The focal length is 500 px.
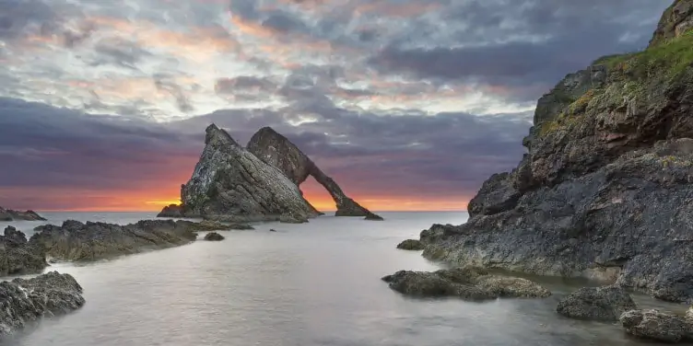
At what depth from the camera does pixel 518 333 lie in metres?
14.4

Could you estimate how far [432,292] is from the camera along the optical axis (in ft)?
66.5

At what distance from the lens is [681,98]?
22.8m

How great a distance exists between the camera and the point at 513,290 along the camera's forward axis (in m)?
19.7

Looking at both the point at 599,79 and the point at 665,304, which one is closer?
the point at 665,304

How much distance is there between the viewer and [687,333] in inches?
502

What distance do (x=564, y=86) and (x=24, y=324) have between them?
155 ft

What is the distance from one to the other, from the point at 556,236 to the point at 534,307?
27.3 feet

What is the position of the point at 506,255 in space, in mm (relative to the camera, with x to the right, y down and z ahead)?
(8462, 4365, 26406)

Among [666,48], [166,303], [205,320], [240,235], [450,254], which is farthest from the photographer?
[240,235]

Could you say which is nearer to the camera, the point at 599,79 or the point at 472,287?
the point at 472,287

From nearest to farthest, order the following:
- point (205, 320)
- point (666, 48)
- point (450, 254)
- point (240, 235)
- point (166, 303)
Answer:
point (205, 320) < point (166, 303) < point (666, 48) < point (450, 254) < point (240, 235)

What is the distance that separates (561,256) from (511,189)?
11663 mm

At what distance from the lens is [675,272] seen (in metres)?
17.7

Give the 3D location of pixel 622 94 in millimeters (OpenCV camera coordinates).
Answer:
(14538, -4150, 26281)

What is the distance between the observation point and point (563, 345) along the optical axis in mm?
12969

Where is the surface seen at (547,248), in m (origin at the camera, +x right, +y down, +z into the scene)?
(10.09, 3.81, 25.00)

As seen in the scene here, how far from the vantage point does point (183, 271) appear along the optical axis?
29.5 meters

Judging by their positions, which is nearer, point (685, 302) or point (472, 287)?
point (685, 302)

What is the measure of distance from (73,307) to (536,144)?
2847cm

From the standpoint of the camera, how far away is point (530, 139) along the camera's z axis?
4675 centimetres

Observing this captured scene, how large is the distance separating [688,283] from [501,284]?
632 cm

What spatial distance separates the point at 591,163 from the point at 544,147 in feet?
14.4
